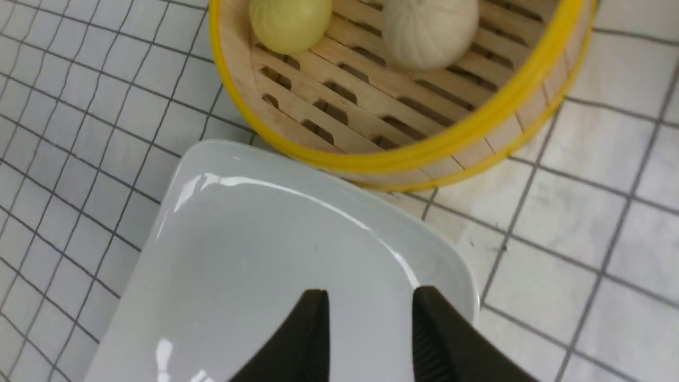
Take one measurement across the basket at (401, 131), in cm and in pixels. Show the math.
Real span ~ 19.3 cm
Edge pixels: (231, 95), (563, 95)
Span in the image = 563 - 231 = 332 px
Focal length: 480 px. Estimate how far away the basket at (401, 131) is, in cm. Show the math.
Distance = focal length * real span / span in the image = 480 * 19.3 / 332 = 27.9 cm
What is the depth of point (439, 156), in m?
0.24
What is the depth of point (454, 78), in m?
0.27
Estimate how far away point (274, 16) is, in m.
0.31
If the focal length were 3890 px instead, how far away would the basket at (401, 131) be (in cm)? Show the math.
Distance = focal length * real span / span in the image = 3890 * 19.3 / 332 = 226.1 cm
